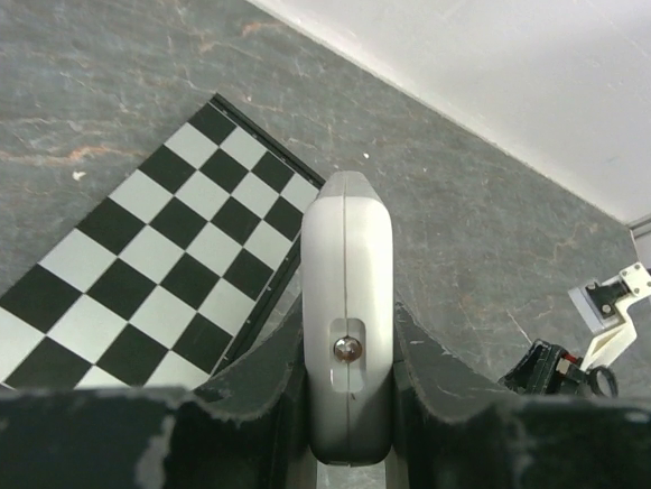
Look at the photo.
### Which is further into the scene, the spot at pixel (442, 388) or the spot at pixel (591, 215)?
I'd go with the spot at pixel (591, 215).

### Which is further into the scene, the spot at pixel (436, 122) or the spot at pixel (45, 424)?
I'd go with the spot at pixel (436, 122).

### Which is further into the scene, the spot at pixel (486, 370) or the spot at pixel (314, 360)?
I'd go with the spot at pixel (486, 370).

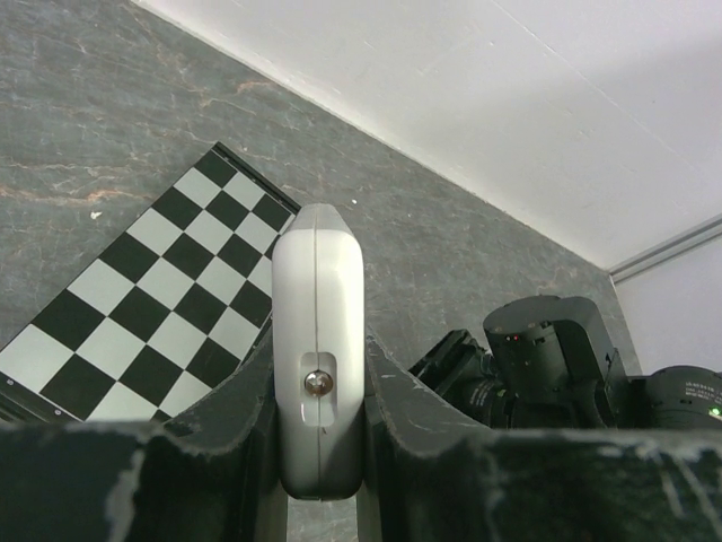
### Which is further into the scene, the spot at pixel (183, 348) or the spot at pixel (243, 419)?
I'd go with the spot at pixel (183, 348).

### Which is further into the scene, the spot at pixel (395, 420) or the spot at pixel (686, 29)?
I'd go with the spot at pixel (686, 29).

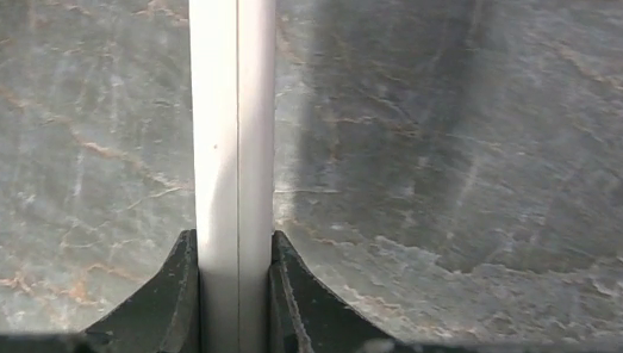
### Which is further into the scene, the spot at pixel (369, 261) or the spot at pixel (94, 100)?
I'd go with the spot at pixel (94, 100).

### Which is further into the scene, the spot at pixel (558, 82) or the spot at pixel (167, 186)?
I'd go with the spot at pixel (167, 186).

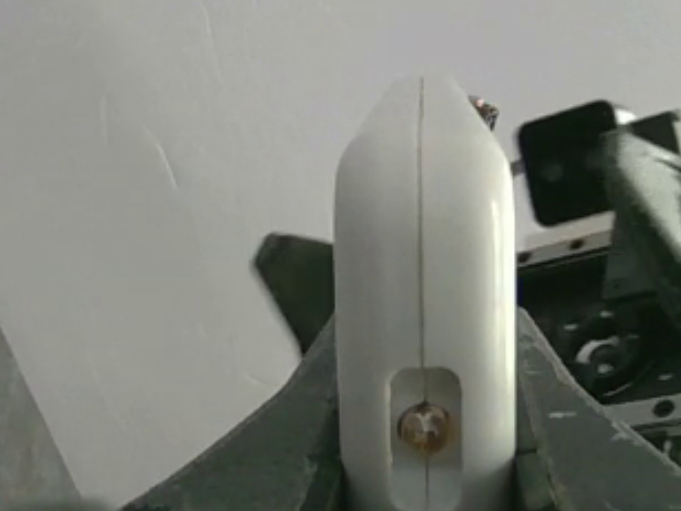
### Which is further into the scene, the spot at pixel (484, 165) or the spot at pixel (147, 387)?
I'd go with the spot at pixel (147, 387).

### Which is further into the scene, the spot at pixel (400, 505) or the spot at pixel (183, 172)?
I'd go with the spot at pixel (183, 172).

